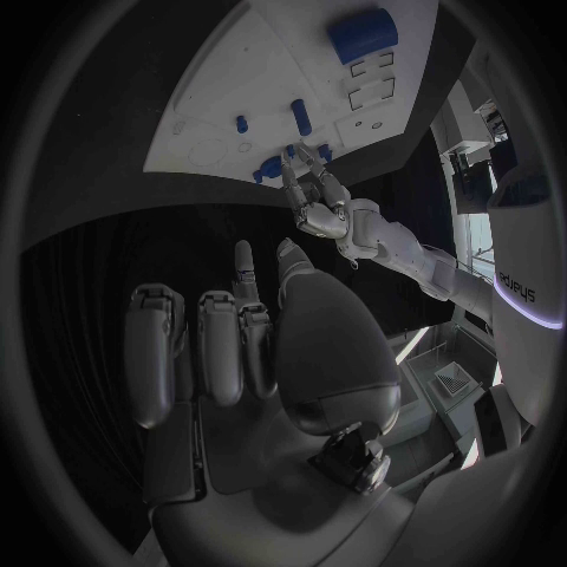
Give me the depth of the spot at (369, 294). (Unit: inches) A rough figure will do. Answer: Approx. 47 in
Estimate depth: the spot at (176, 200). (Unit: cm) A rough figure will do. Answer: Approx. 29 cm
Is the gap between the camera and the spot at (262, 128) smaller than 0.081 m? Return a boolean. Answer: False
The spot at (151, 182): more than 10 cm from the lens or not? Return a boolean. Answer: True
